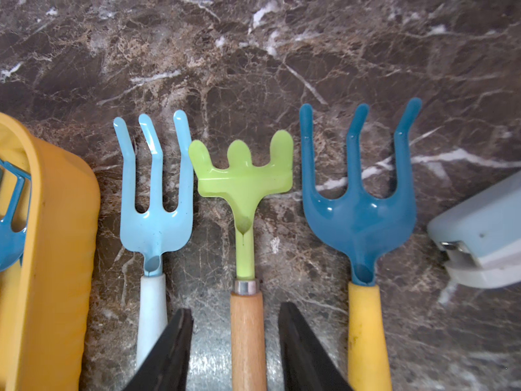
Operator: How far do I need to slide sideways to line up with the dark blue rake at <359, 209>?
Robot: 90 millimetres right
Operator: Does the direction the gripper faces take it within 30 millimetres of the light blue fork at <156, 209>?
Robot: nope
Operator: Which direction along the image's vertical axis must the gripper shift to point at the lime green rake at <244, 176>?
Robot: up
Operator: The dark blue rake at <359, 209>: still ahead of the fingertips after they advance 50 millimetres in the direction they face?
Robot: yep
